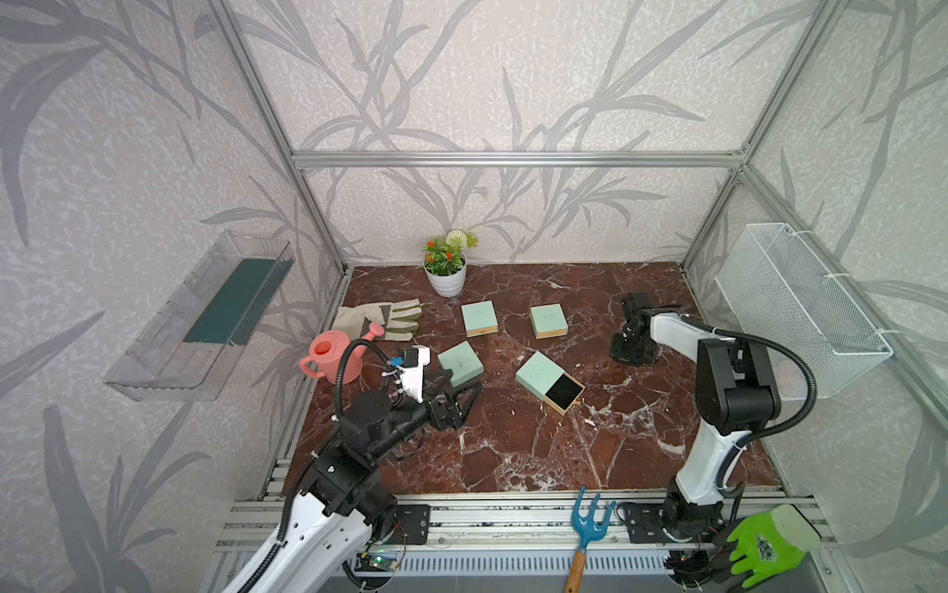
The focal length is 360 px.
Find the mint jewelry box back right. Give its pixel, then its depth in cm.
(549, 321), 105.5 cm
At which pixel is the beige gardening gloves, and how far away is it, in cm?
(399, 319), 107.6 cm
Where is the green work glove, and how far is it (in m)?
(771, 543), 0.715 m
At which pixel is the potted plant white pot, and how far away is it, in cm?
(453, 284), 109.5 cm
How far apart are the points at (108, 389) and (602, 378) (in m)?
0.955
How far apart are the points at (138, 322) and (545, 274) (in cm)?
98.0
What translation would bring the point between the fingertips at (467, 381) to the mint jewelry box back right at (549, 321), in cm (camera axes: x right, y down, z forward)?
20.5, -8.9, 36.8
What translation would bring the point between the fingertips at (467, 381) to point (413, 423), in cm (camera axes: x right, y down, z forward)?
-8.2, 4.7, -9.0
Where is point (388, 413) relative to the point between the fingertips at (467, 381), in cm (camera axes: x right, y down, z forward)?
-9.9, 0.6, -16.8
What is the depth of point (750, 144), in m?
0.922
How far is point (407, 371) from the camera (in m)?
0.601
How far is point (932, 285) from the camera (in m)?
0.571
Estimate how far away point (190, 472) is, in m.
0.675
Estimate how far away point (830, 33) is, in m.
0.734
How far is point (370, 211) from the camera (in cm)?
111.1
